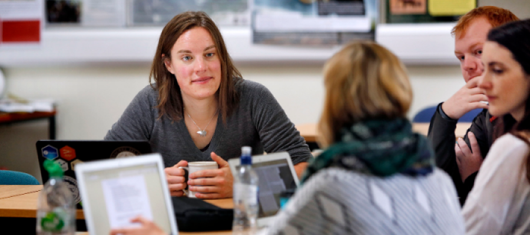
Work out how long the open laptop at pixel (x=83, y=154) is. Roughly is fine. Reply in plain English.
Answer: Around 0.3 m, longest side.
ok so the silver laptop at pixel (x=271, y=181) and the teal patterned scarf at pixel (x=377, y=150), which one is further away from the camera in this shot
Reply in plain English.
Answer: It's the silver laptop.
I'd like the distance from the camera to the dark bag on table at pixel (x=201, y=215). Roughly is fine. Reply in plain English.
Answer: That's 1.8 m.
